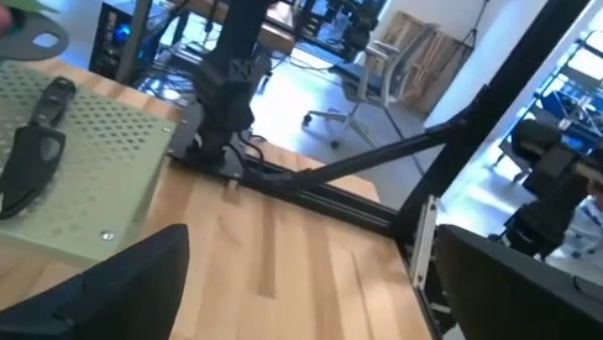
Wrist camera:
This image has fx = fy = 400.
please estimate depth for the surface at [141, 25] 1719 mm
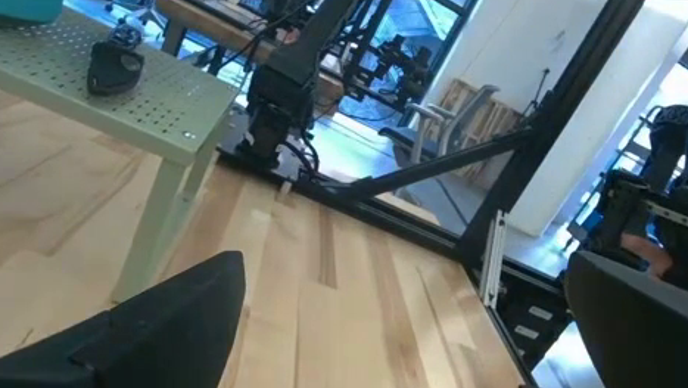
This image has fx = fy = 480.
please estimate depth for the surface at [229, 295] 96 mm
